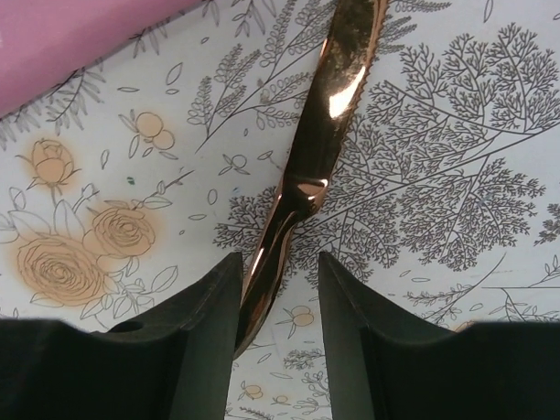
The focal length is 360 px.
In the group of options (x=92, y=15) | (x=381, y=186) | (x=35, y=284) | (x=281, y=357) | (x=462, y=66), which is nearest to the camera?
(x=92, y=15)

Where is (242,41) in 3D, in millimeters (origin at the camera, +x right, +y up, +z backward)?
(-13, 58, -124)

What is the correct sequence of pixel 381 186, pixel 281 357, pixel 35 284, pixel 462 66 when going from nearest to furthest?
pixel 462 66
pixel 381 186
pixel 35 284
pixel 281 357

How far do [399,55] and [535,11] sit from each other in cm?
4.7

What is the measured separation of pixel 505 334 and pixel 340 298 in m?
0.063

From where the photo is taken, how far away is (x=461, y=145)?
0.471ft

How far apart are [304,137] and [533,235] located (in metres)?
0.119

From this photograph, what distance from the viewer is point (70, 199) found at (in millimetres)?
152

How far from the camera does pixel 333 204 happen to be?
0.509 feet

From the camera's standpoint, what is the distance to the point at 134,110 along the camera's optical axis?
0.443ft

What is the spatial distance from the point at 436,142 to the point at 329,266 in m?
0.068

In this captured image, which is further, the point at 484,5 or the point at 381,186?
the point at 381,186

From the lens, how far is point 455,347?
0.037m

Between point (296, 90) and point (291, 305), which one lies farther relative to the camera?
point (291, 305)

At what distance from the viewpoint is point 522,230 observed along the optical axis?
16.4 centimetres

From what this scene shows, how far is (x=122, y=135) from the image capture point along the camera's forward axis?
14.0cm

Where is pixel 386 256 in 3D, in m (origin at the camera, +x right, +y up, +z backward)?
(0.051, -0.022, -0.170)

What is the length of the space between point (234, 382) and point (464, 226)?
15.5cm

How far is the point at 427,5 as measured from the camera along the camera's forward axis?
0.120m

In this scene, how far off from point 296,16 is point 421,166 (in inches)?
3.00

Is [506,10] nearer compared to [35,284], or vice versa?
[506,10]

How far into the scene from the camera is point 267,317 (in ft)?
0.614

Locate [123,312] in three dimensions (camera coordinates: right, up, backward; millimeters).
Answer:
(-80, -53, -184)
